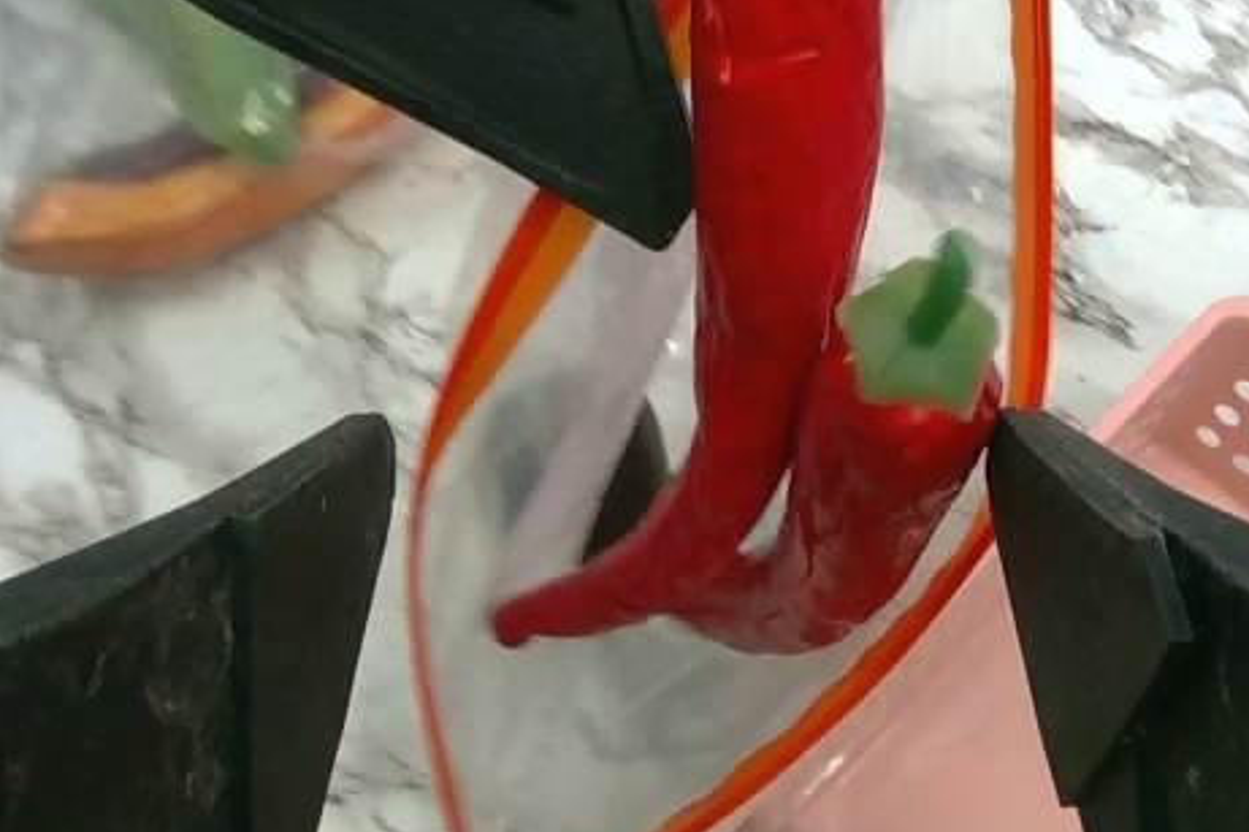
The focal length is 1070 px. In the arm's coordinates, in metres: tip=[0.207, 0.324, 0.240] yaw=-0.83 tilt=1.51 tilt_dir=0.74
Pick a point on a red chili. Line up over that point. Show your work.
Red chili: at (881, 470)
Spot straight below the gripper: (695, 477)
Gap right in the picture ≈ 0.024 m
Gap up in the picture ≈ -0.012 m
Picture right, in the arm's axes = (cos(yaw), sin(yaw)) = (cos(-0.83), sin(-0.83)) = (0.675, -0.738)
Picture up, in the arm's axes = (-sin(yaw), cos(yaw)) = (0.738, 0.675)
Move = gap right * picture right + gap up * picture up = 0.024 * (0.675, -0.738) + (-0.012) * (0.738, 0.675) = (0.007, -0.026) m
Target = tip + move = (0.207, 0.324) + (0.007, -0.026) = (0.214, 0.298) m
Length of the move = sqrt(0.007^2 + (-0.026)^2) = 0.027 m
Lined up before the move (within 0.02 m)? 0.027 >= 0.02, so no
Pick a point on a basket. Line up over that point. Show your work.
Basket: at (925, 808)
Spot straight below the gripper: (695, 477)
Gap right in the picture ≈ 0.060 m
Gap up in the picture ≈ -0.010 m
Picture right, in the arm's axes = (cos(yaw), sin(yaw)) = (cos(-0.83), sin(-0.83)) = (0.675, -0.738)
Picture up, in the arm's axes = (-sin(yaw), cos(yaw)) = (0.738, 0.675)
Move = gap right * picture right + gap up * picture up = 0.060 * (0.675, -0.738) + (-0.010) * (0.738, 0.675) = (0.033, -0.051) m
Target = tip + move = (0.207, 0.324) + (0.033, -0.051) = (0.240, 0.273) m
Length of the move = sqrt(0.033^2 + (-0.051)^2) = 0.061 m
Lined up before the move (within 0.02 m)? 0.061 >= 0.02, so no
